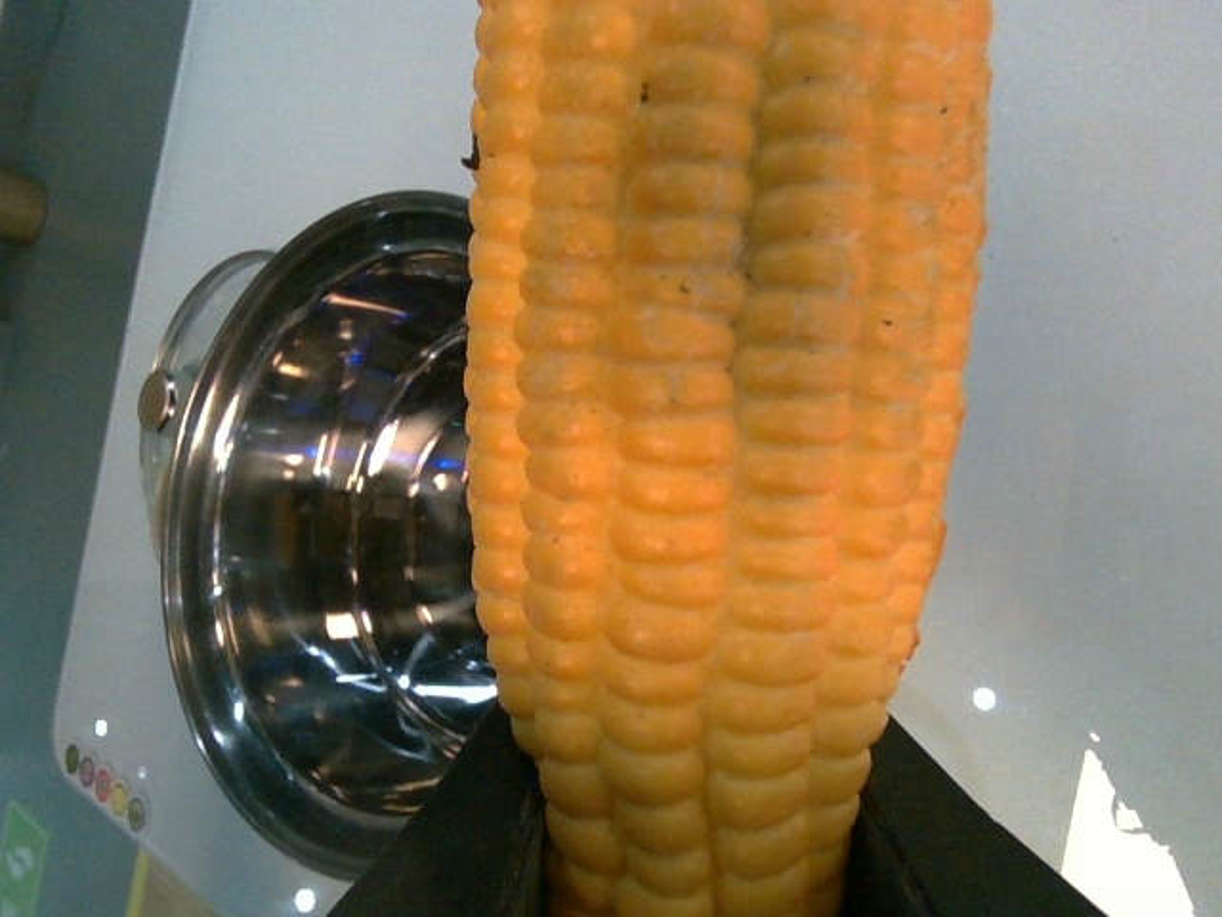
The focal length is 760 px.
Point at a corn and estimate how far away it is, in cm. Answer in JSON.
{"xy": [728, 214], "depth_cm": 6.2}
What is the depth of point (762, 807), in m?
0.064
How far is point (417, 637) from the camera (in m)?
0.365
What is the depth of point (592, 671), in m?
0.065
